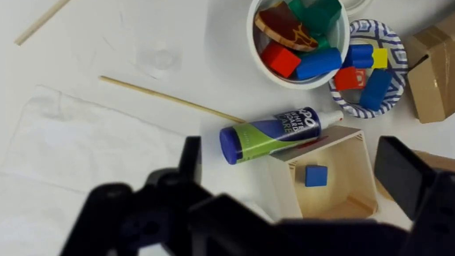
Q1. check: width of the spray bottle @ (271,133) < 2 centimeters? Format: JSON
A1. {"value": false}

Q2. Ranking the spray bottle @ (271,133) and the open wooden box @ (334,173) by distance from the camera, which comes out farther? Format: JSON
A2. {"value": "open wooden box"}

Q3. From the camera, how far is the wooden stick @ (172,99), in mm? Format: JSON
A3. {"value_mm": 438}

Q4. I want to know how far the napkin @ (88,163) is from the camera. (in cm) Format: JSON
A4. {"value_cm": 41.4}

